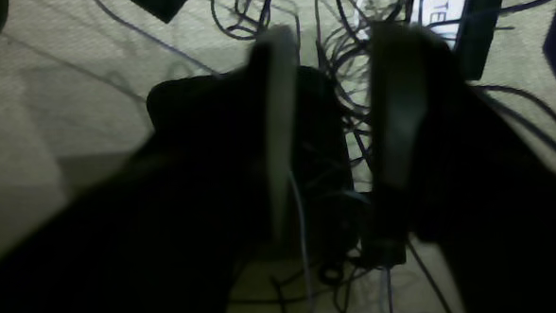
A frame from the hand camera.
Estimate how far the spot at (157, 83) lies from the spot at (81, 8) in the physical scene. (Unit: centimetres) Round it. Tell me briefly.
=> I get 14 centimetres.
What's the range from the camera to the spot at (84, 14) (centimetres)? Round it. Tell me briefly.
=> 72 centimetres from the camera.
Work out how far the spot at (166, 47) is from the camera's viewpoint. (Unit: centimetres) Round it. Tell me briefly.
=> That's 74 centimetres.
